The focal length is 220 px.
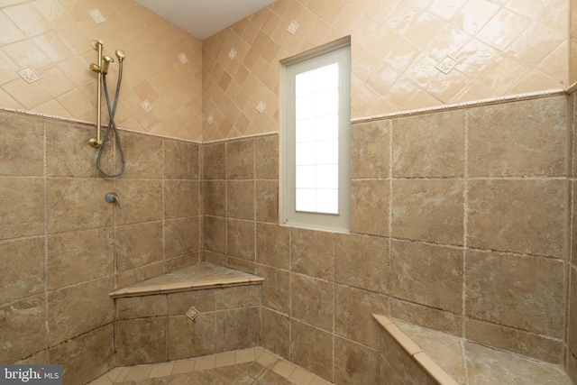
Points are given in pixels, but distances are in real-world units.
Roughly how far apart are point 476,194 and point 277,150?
3.76 feet

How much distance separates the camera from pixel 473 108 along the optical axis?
1.01 m

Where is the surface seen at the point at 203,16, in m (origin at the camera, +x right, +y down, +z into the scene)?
(-0.66, -1.35, 1.73)

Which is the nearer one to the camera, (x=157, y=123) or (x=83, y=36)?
(x=83, y=36)

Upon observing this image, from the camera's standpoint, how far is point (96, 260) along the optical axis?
1.41m

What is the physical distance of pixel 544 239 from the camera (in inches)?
35.9

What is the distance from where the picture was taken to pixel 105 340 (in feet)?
4.72

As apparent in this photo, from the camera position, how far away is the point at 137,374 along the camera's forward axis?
1422mm

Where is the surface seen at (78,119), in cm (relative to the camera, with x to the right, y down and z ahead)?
(-124, -43, 133)

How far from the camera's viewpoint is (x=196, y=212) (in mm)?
2008

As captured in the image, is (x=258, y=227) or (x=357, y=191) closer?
(x=357, y=191)

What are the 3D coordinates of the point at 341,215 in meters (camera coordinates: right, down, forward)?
(0.33, 0.15, 1.42)

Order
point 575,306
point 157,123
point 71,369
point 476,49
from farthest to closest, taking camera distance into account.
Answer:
point 157,123
point 71,369
point 476,49
point 575,306

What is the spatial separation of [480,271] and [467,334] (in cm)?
30

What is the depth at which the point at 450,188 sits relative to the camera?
1.06 meters

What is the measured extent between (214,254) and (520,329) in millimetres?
1923

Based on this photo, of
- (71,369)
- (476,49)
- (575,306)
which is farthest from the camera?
(71,369)

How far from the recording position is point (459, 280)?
3.43ft

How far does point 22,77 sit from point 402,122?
1959 mm

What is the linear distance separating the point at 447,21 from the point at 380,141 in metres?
0.61

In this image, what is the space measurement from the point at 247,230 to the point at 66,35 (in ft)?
5.22

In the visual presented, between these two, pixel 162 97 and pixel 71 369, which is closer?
pixel 71 369

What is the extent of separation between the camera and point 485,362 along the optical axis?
904 millimetres
